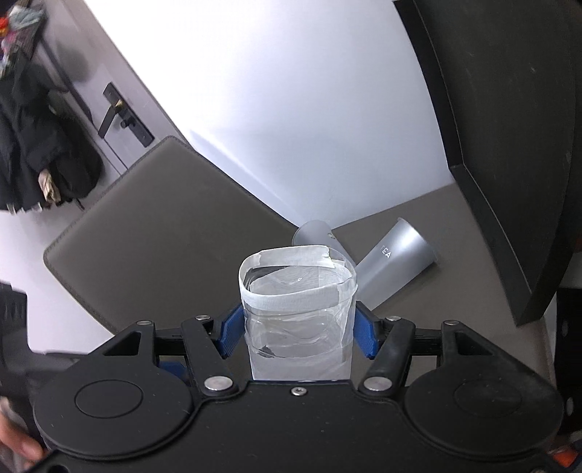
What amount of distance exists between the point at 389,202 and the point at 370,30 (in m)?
0.353

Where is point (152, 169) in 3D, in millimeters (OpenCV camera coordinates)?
(-273, -134, 436)

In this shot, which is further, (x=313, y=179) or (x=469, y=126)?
(x=313, y=179)

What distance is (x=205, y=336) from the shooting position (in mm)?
82

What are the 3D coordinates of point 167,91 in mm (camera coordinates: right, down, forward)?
(-286, -324, 468)

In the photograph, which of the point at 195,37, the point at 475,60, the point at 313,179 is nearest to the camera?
the point at 475,60

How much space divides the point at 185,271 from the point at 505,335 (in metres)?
0.463

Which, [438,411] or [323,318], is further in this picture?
[323,318]

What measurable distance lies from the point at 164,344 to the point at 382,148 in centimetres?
49.4

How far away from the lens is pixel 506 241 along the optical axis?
302mm

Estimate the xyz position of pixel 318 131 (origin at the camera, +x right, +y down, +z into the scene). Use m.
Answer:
(0.033, -0.211, 0.484)

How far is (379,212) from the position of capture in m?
0.540

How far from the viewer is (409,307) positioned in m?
0.349

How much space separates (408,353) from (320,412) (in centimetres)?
3.6

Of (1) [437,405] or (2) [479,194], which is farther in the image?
(2) [479,194]

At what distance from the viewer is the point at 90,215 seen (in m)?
0.331

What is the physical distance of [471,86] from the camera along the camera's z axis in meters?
0.255

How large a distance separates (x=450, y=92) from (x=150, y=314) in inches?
22.99

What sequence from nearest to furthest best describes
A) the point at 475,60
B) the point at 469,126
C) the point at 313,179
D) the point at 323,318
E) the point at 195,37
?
the point at 323,318 → the point at 475,60 → the point at 469,126 → the point at 195,37 → the point at 313,179

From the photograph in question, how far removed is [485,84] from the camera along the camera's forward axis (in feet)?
0.698

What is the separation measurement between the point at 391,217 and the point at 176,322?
424 millimetres

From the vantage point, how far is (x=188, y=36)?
1.227 ft

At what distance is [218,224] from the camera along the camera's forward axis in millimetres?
490
